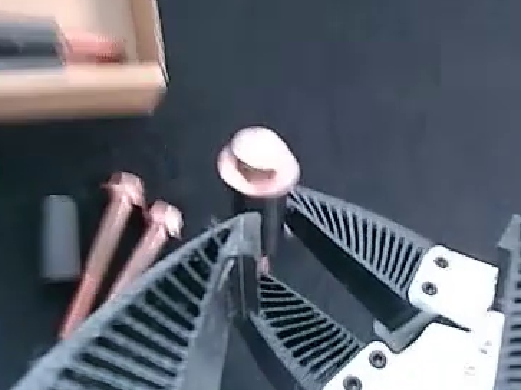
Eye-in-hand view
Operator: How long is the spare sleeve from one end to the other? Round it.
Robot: 0.04 m, roughly.
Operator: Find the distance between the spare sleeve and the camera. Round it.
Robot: Depth: 0.29 m.
